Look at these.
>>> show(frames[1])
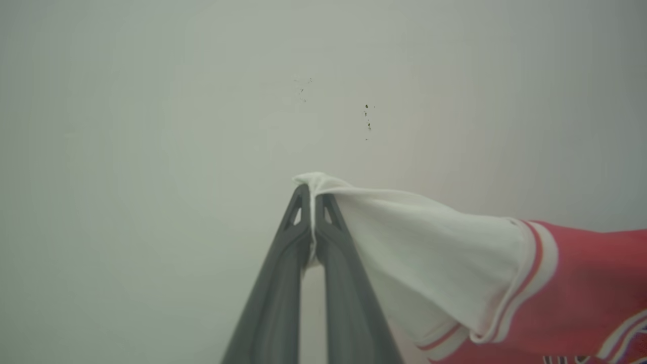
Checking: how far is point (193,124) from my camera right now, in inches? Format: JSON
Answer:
{"answer_in": 11.8}
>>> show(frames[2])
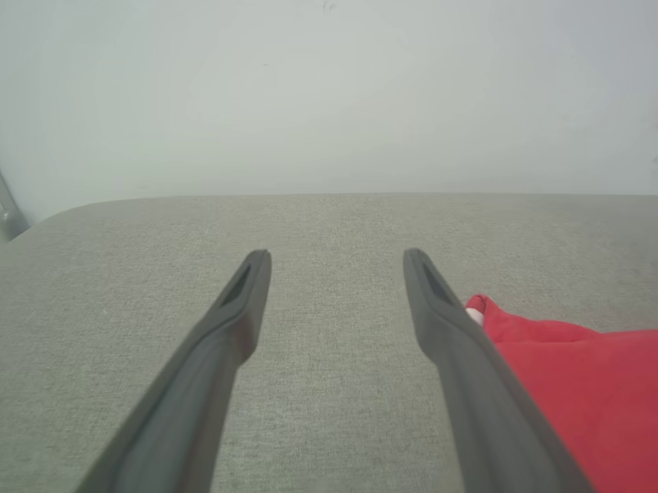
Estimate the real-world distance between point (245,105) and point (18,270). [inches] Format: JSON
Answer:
{"answer_in": 16.7}
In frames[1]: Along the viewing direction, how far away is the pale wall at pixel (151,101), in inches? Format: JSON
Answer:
{"answer_in": 11.4}
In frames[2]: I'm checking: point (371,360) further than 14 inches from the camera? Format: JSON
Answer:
{"answer": false}
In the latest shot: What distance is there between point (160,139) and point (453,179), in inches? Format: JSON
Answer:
{"answer_in": 23.1}
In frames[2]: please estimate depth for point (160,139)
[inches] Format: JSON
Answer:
{"answer_in": 25.5}
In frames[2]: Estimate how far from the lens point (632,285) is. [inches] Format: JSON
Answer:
{"answer_in": 11.8}
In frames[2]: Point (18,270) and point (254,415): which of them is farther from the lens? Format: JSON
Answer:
{"answer": "point (18,270)"}
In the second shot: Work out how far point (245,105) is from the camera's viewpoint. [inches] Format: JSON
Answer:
{"answer_in": 24.2}
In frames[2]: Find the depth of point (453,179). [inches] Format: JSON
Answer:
{"answer_in": 27.1}
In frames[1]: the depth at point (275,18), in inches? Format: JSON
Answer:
{"answer_in": 12.6}
